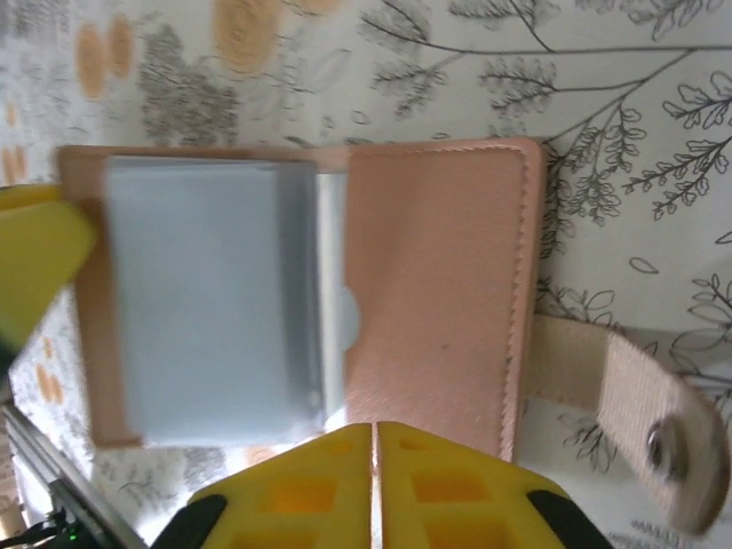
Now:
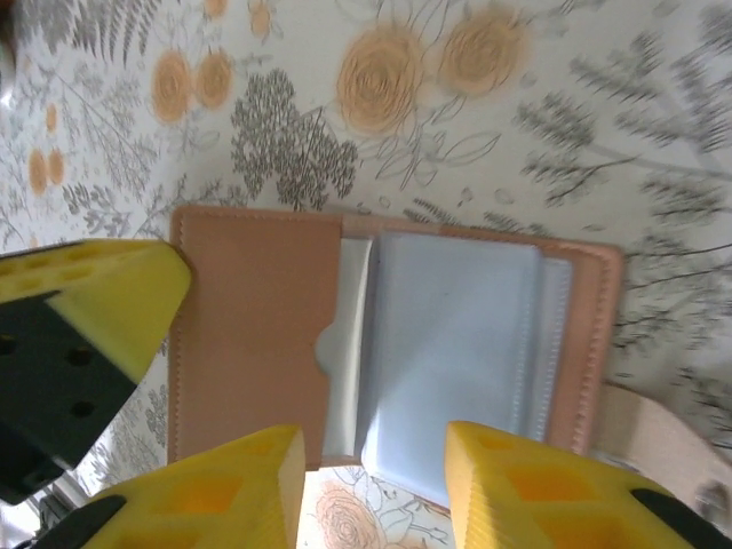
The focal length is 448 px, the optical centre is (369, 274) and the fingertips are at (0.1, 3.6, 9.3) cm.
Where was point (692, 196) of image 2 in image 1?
[527, 80]
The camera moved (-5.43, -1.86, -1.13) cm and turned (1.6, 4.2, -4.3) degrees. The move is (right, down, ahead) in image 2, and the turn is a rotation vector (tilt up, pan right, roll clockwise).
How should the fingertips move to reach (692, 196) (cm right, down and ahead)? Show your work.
Match in image 1: (527, 80)
Lens distortion: small
Without the rotation = (527, 80) rotated by (-1.6, -4.2, 4.3) degrees = (502, 110)
Parallax in x = 502 − 692 = -190 px
Pixels from centre = 502 − 369 = 133 px
Depth = (focal length × move right − pixels from centre × move ahead) / parallax = (448 × (-5.43) − 133 × (-1.13)) / (-190) = (-2432.64 − (-150.29)) / (-190) = -2282.35 / (-190) = 12.0 cm
Right of the camera = (x − centre x) × depth / focal length = (692 − 369) × 12.0 / 448 = 8.7 cm
Down from the camera = (y − centre y) × depth / focal length = (196 − 274) × 12.0 / 448 = -2.1 cm
From the fingertips = (right, down, depth) − fingertips = (8.7, -2.1, 12.0) − (0.1, 3.6, 9.3) = (8.6, -5.7, 2.7) cm
Between the fingers? no
